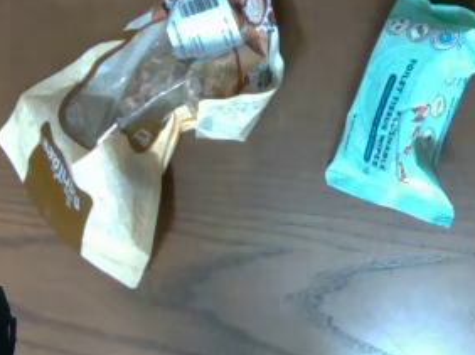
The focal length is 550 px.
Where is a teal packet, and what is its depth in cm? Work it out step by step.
Position in the image: (437, 41)
Edges: (385, 206), (462, 7)
Apparent size = sqrt((462 - 385)**2 + (206 - 7)**2) = 213 px
Real size ~ 11.4 cm
Depth = focal length * real size / apparent size = 550 * 11.4 / 213 = 29.4 cm
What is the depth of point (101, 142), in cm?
31.1
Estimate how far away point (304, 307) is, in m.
0.35
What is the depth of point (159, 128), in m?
0.34
